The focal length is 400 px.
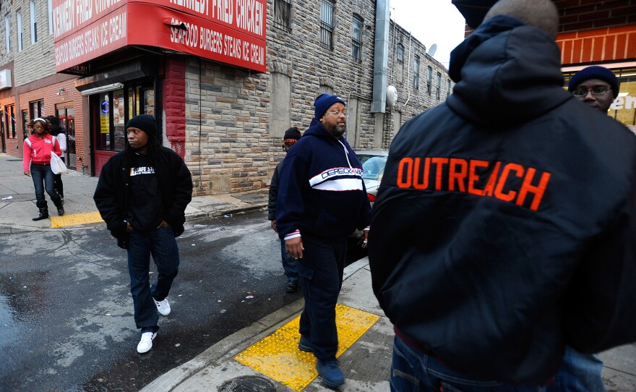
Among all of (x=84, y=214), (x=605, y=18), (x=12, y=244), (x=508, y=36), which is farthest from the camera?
(x=84, y=214)

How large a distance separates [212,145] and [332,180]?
8268 millimetres

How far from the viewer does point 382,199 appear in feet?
4.62

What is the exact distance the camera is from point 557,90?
1081 mm

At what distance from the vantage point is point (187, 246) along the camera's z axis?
6484mm

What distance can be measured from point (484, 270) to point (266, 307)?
138 inches

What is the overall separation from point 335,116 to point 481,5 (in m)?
2.04

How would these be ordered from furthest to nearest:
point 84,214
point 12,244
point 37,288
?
point 84,214 → point 12,244 → point 37,288

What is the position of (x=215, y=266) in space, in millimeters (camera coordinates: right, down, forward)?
(-1439, 992, 5566)

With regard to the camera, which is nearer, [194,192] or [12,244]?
[12,244]

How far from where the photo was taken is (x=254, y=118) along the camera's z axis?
38.9ft

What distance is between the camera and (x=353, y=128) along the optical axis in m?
17.5

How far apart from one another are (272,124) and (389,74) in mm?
9293

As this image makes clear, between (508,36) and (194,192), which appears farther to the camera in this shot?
(194,192)

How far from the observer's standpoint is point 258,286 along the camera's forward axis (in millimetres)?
4918

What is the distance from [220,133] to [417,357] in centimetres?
1012

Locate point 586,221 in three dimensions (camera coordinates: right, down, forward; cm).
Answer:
(67, 6, 98)

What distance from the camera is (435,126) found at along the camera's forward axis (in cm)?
129

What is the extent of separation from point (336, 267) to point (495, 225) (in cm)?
199

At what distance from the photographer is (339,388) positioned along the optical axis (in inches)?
111

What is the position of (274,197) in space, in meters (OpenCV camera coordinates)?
(-0.50, 0.01, 4.54)

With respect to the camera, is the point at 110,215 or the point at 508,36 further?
the point at 110,215

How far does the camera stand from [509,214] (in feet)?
3.57
